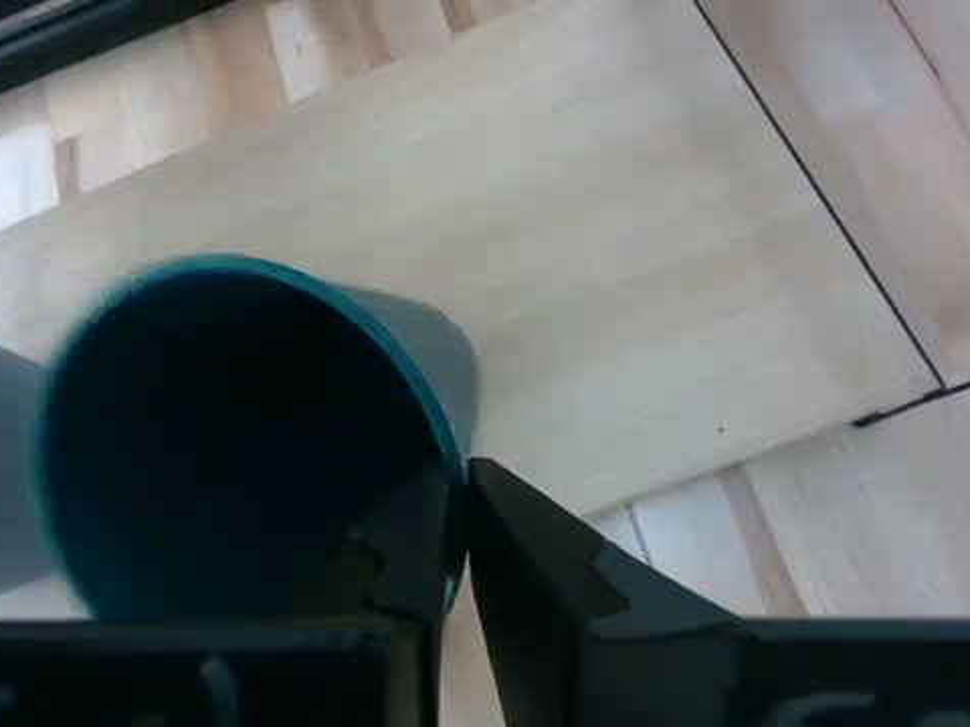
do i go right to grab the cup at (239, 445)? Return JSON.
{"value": false}
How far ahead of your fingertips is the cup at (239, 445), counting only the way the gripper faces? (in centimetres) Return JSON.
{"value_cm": 5.5}
